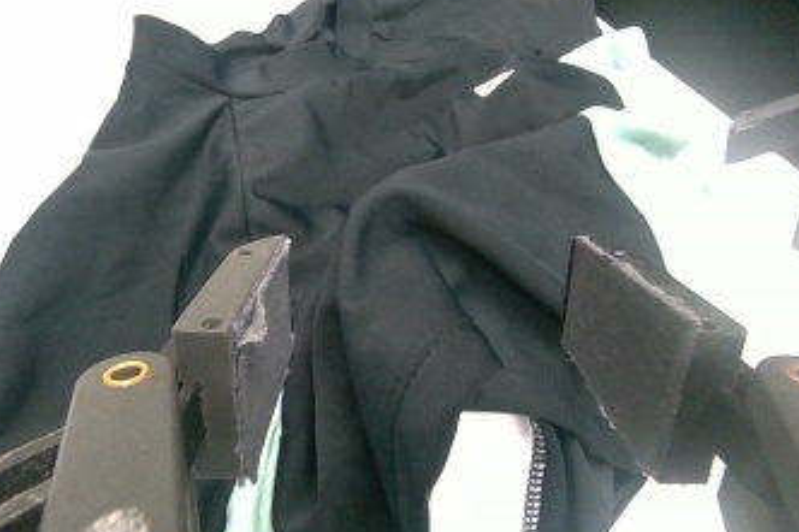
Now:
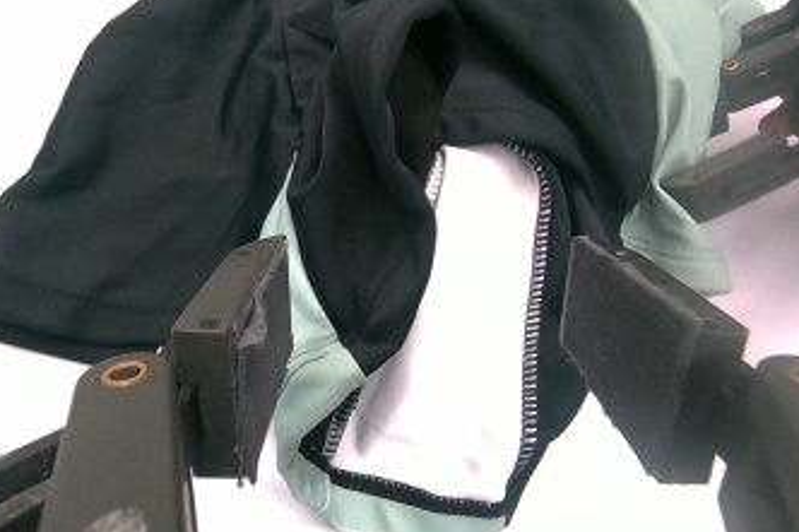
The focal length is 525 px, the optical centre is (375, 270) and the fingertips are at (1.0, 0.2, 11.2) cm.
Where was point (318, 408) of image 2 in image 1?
out of view
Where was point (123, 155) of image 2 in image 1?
[53, 377]
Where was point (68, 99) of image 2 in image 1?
out of view
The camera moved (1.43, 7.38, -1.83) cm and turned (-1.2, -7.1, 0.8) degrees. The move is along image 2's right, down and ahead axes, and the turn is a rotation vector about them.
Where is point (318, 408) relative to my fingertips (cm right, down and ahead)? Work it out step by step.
In image 1: out of view, so can't triangulate
Estimated depth: about 14.6 cm
Right of the camera = (x - centre x) * depth / focal length = (318 - 375) * 14.6 / 525 = -1.6 cm
Down from the camera = (y - centre y) * depth / focal length = (408 - 270) * 14.6 / 525 = 3.8 cm
Offset = (right, down, depth) - fingertips = (-1.6, 3.8, 14.6) - (1.0, 0.2, 11.2) = (-2.6, 3.6, 3.4) cm
Between the fingers? no
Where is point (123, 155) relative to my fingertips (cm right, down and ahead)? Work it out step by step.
In image 1: (53, 377)
Lens distortion: small
With the camera's turn undone = (53, 377) rotated by (1.2, 7.1, -0.8) degrees = (139, 363)
Disparity in y = 363 - 155 = 208 px
Pixels from centre = 363 - 270 = 93 px
Depth = (focal length * move down - pixels from centre * move ahead) / disparity = (525 * 7.38 - 93 * (-1.83)) / 208 = (3874.5 - (-170.19)) / 208 = 4044.69 / 208 = 19.4 cm
Right of the camera = (x - centre x) * depth / focal length = (123 - 375) * 19.4 / 525 = -9.3 cm
Down from the camera = (y - centre y) * depth / focal length = (155 - 270) * 19.4 / 525 = -4.2 cm
Offset = (right, down, depth) - fingertips = (-9.3, -4.2, 19.4) - (1.0, 0.2, 11.2) = (-10.3, -4.4, 8.2) cm
Between the fingers? no
